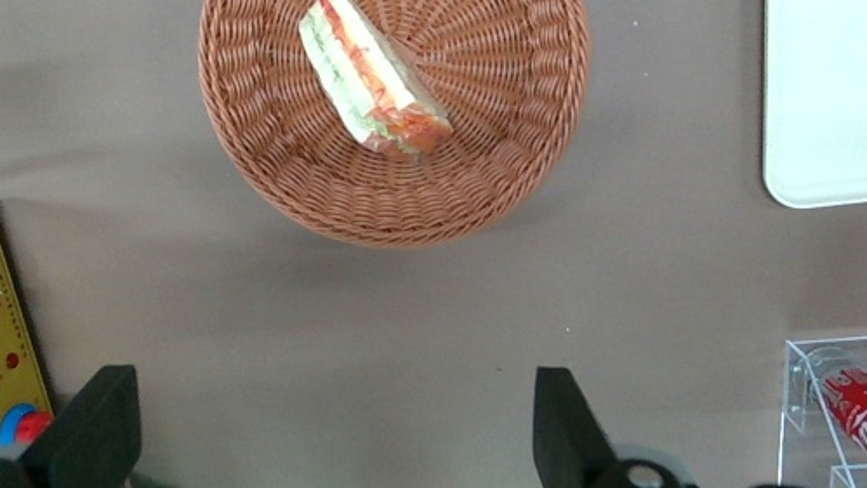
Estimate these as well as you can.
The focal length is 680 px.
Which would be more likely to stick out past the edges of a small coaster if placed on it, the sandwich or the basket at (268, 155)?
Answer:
The basket.
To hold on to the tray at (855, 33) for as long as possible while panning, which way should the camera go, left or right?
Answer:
Right.
